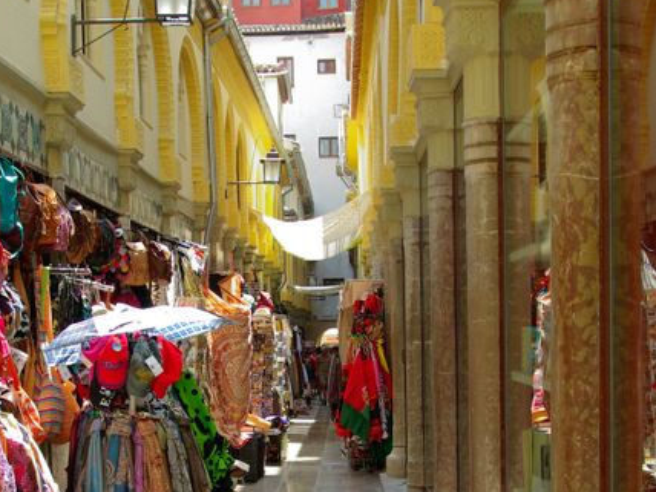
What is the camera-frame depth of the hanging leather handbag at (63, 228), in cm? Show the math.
Opposite edges: (65, 205), (59, 251)
Actual size across the line of sight ≈ 35.0 cm
Size in the image = √((65 − 59)² + (251 − 205)²) = 46 px
Focal length ≈ 1080 px
Depth = focal length × actual size ÷ size in the image = 1080 × 35.0 ÷ 46 = 821.7 cm
